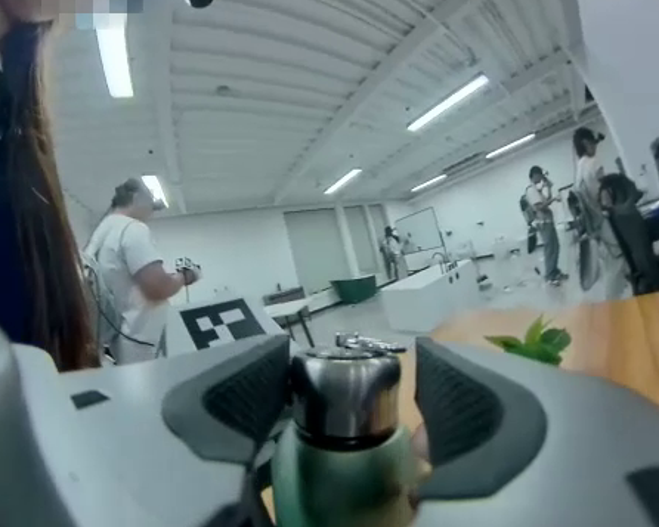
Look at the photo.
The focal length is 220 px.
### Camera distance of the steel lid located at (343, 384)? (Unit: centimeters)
8 cm

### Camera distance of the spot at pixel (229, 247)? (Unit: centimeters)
401 cm

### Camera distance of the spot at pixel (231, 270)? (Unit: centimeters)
398 cm

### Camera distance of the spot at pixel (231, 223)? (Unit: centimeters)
407 cm

